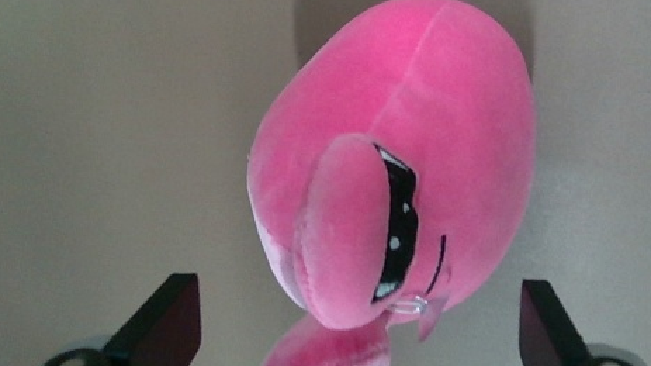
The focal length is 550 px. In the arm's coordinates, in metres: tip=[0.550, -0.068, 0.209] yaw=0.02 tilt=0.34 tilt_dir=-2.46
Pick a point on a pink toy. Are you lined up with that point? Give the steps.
Pink toy: at (442, 192)
Spot straight below the gripper: (370, 292)
Error right in the picture ≈ 0.011 m
Error up in the picture ≈ 0.008 m
Picture right, in the arm's axes = (cos(yaw), sin(yaw)) = (cos(0.02), sin(0.02)) = (1.000, 0.020)
Picture up, in the arm's axes = (-sin(yaw), cos(yaw)) = (-0.020, 1.000)
Move = error right × picture right + error up × picture up = 0.011 × (1.000, 0.020) + 0.008 × (-0.020, 1.000) = (0.011, 0.008) m
Goal = tip + move = (0.550, -0.068) + (0.011, 0.008) = (0.561, -0.060) m
Length of the move = √(0.011² + 0.008²) = 0.014 m
Lined up (within 0.02 m)? 0.014 < 0.02, so yes
